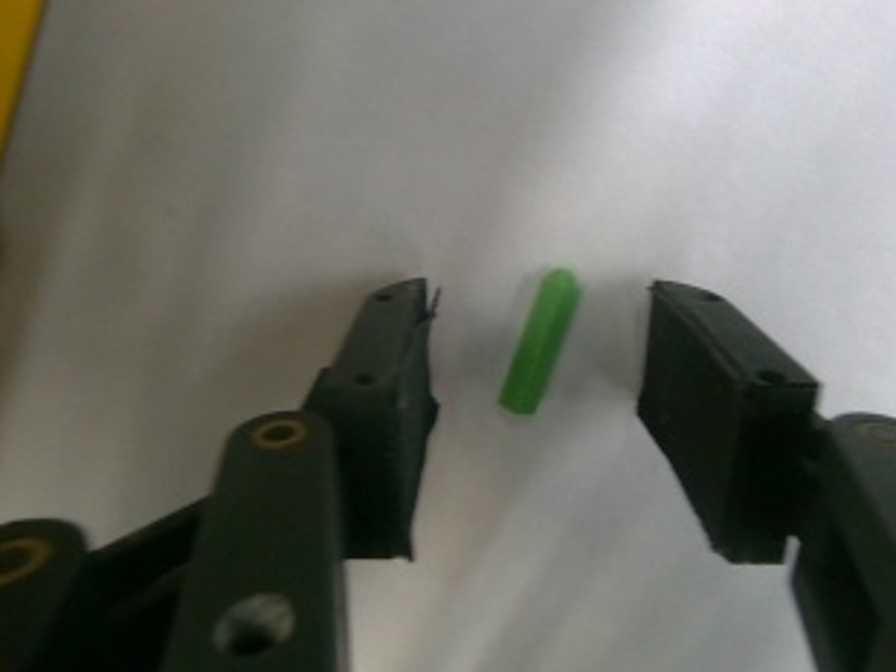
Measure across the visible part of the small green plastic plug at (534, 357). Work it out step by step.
Physical size ≈ 2.7 cm
Opposite edges: (514, 413), (567, 269)
Size in pixels = √((567 - 514)² + (413 - 269)²) = 153 px
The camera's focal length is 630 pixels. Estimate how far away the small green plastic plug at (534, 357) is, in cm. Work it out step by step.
Distance from the camera = focal length × physical size / size in pixels = 630 × 2.7 / 153 = 11.1 cm
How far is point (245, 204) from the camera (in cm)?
11.1
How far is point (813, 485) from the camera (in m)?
0.07
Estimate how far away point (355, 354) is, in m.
0.08
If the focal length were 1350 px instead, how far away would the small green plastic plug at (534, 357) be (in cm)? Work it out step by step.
Distance from the camera = focal length × physical size / size in pixels = 1350 × 2.7 / 153 = 23.8 cm
